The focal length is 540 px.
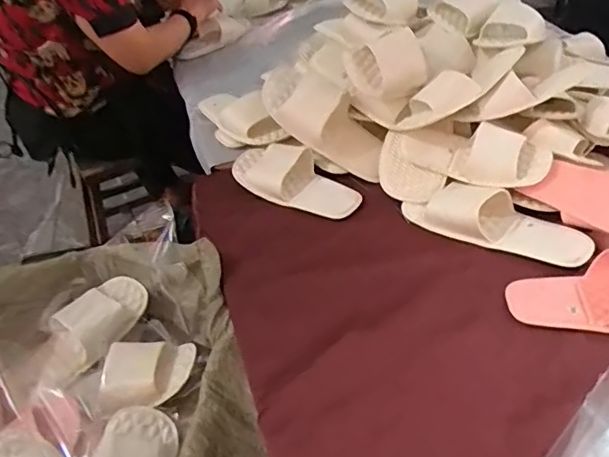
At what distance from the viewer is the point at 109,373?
783mm

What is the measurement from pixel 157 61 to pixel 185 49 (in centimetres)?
7.0

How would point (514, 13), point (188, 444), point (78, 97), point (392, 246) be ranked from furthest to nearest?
point (78, 97)
point (514, 13)
point (392, 246)
point (188, 444)

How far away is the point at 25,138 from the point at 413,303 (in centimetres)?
117.2

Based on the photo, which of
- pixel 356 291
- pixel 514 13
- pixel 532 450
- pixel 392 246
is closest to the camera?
pixel 532 450

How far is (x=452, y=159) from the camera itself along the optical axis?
2.800ft

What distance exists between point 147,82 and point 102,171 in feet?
0.877

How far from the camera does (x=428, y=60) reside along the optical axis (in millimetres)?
903

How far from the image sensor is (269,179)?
35.59 inches

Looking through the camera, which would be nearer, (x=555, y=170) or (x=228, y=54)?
(x=555, y=170)

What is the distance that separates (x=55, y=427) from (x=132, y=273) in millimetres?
240

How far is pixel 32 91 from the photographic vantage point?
132.0 centimetres

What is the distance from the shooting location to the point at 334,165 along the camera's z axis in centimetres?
93.8

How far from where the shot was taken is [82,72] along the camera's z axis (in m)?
1.182

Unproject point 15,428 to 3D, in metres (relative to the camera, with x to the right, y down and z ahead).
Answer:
(-0.364, 0.253, 0.709)

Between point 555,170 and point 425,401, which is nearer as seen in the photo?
point 425,401

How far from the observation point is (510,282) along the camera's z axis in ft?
2.345

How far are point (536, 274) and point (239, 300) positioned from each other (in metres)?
0.406

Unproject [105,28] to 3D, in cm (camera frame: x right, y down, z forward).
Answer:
(-40.6, -41.1, 113.8)

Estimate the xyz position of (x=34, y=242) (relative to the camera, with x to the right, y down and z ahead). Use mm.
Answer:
(-931, 48, 1938)

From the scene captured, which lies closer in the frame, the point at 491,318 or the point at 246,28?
the point at 491,318

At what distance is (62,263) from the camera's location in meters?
0.861

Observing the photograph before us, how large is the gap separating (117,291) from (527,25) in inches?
33.02
